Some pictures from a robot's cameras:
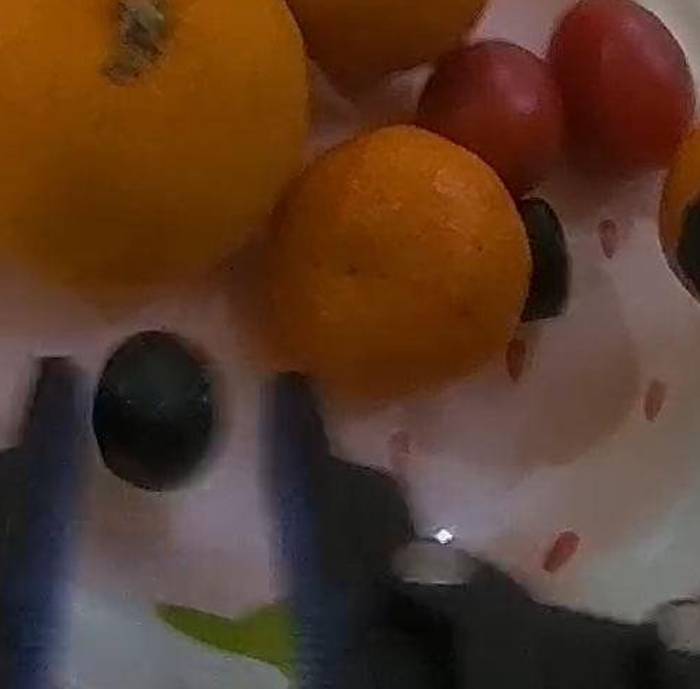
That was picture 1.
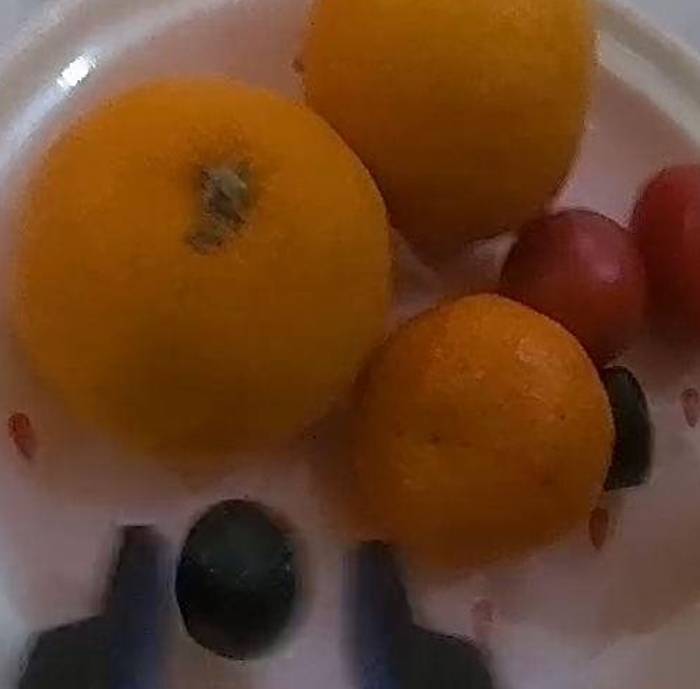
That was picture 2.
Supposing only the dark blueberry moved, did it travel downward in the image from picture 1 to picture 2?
yes
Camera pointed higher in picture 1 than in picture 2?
no
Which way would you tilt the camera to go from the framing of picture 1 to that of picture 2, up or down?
up
